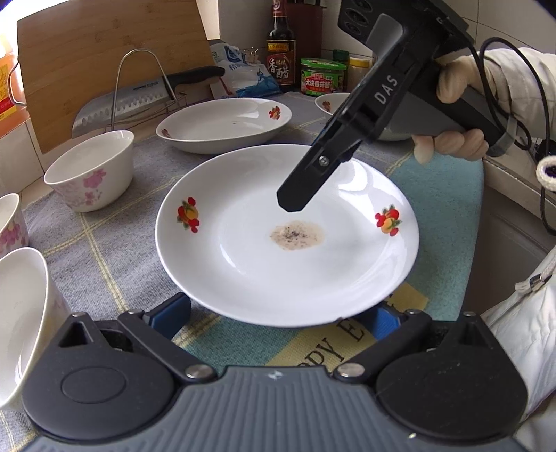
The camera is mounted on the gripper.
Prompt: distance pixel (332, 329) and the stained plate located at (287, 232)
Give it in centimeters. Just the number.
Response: 7.9

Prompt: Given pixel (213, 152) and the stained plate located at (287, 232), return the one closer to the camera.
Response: stained plate located at (287, 232)

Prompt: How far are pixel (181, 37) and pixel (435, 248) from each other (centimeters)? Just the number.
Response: 51.4

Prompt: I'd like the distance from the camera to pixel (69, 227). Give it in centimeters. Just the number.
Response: 20.6

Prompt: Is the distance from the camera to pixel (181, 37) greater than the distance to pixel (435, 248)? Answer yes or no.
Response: yes

